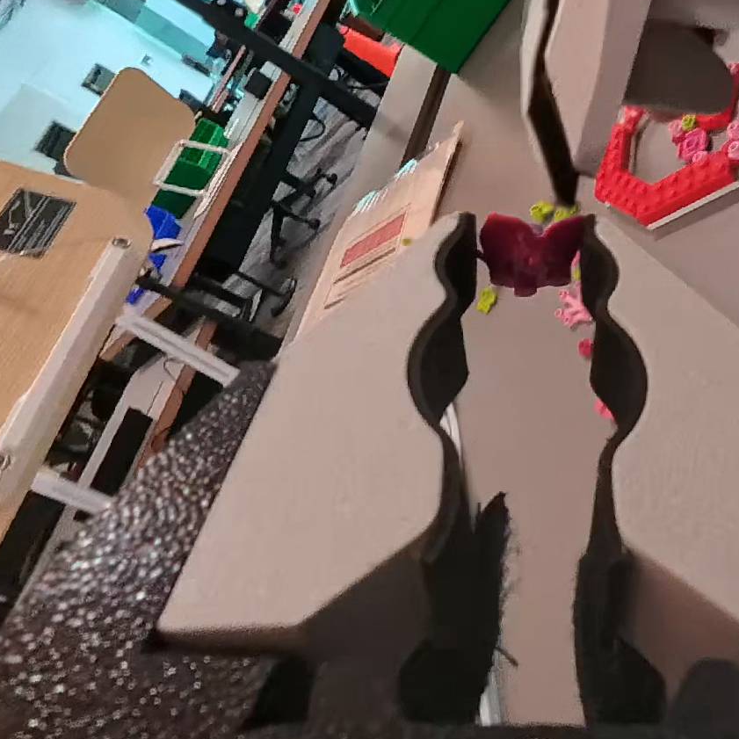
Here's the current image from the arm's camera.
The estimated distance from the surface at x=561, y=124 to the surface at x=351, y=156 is 455.0 cm.
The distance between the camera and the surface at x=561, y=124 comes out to 14.6 cm.
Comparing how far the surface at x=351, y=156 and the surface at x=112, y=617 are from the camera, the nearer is the surface at x=112, y=617.
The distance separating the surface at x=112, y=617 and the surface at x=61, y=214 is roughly 58.4 cm.
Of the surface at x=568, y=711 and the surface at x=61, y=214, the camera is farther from the surface at x=61, y=214.
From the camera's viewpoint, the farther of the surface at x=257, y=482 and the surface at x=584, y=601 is the surface at x=584, y=601.
